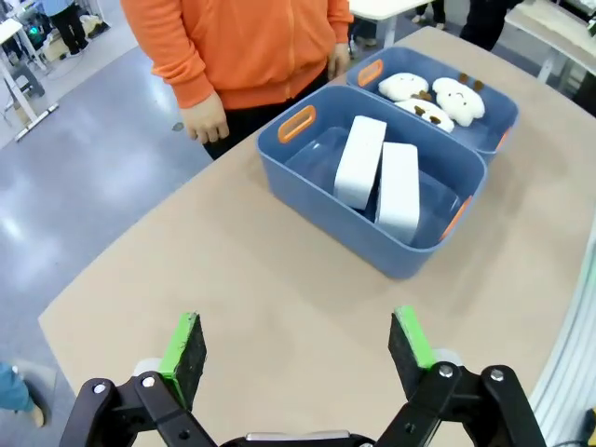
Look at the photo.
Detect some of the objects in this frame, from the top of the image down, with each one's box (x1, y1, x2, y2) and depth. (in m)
blue plastic bin: [347, 47, 519, 163], 0.555 m
white plush toy: [379, 73, 429, 102], 0.558 m
white plush toy: [432, 77, 485, 127], 0.517 m
blue plastic bin: [258, 86, 486, 278], 0.538 m
white plush toy: [396, 98, 454, 132], 0.524 m
white rectangular box: [334, 115, 386, 210], 0.416 m
white rectangular box: [375, 142, 420, 244], 0.382 m

